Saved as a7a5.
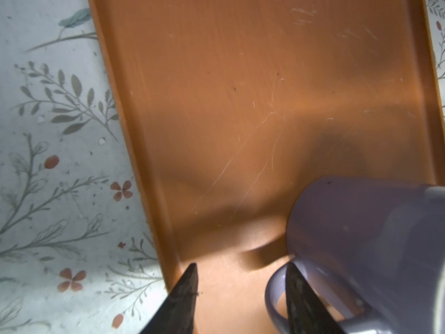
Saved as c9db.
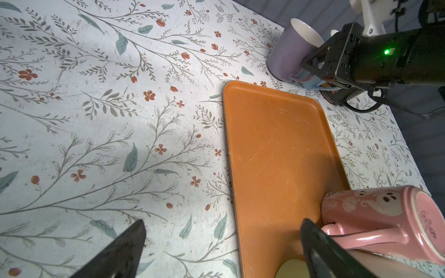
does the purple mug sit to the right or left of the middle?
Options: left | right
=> right
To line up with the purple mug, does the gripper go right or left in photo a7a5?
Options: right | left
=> right
